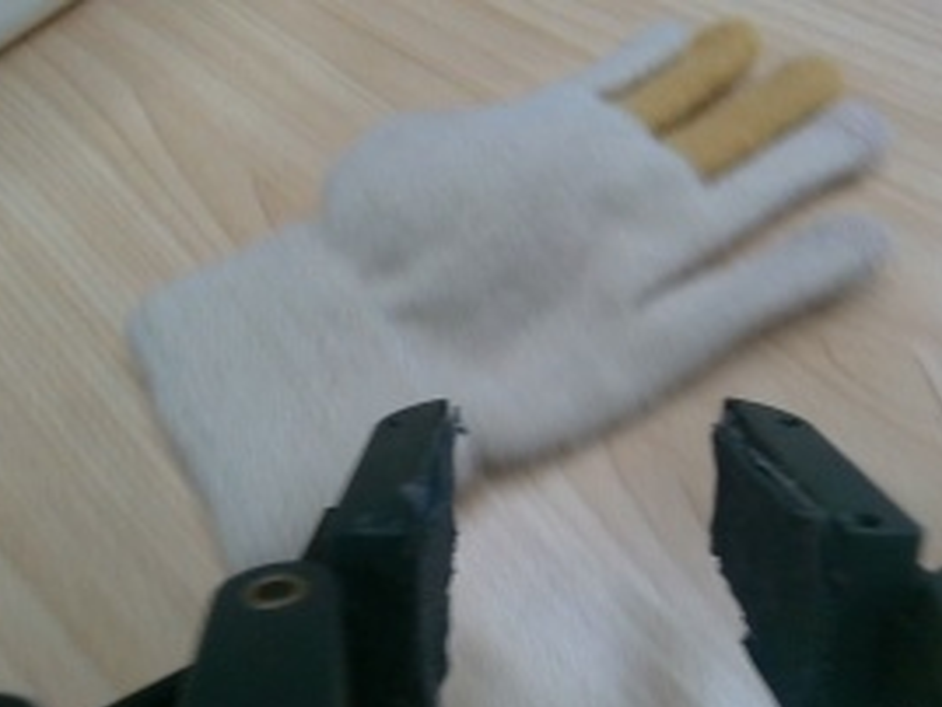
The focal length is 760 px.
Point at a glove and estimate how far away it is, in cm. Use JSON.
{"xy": [499, 281], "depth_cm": 18.9}
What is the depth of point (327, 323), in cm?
18.5
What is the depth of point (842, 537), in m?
0.072
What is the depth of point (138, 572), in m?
0.155
